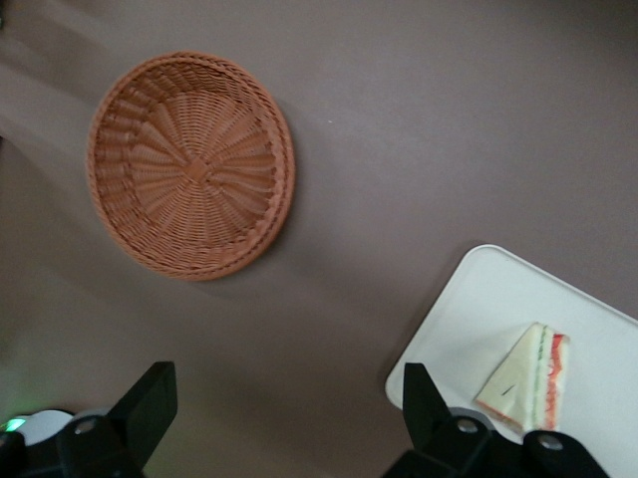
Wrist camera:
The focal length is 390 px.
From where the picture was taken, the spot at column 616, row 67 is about 45.6 cm away.
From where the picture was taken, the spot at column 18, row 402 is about 66.5 cm away.
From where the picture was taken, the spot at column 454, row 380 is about 53.6 cm away.
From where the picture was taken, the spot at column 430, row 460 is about 8.4 cm away.
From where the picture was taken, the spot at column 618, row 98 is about 46.0 cm away.
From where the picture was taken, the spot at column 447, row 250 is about 51.6 cm away.
